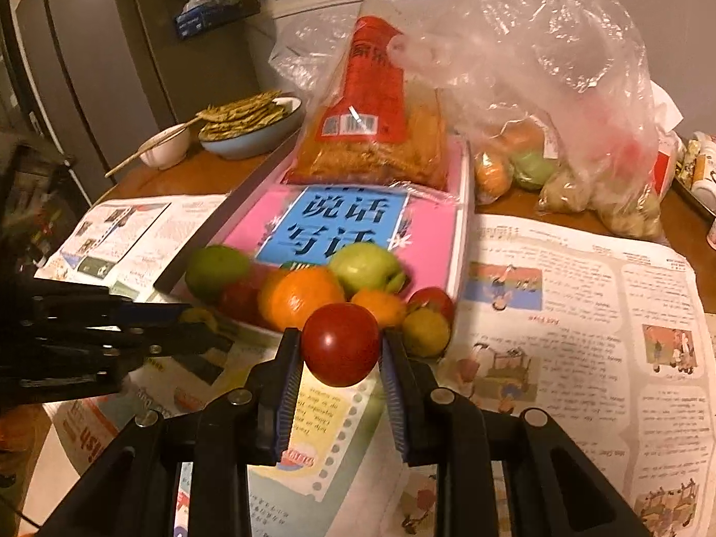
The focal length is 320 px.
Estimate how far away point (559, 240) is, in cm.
23.1
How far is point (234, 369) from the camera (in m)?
0.20
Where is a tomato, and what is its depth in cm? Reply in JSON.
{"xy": [341, 334], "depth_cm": 10.5}
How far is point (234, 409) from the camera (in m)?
0.07
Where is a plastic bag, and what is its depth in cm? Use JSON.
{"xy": [375, 126], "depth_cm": 28.4}
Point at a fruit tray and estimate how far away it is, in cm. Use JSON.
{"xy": [278, 223], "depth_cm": 30.0}
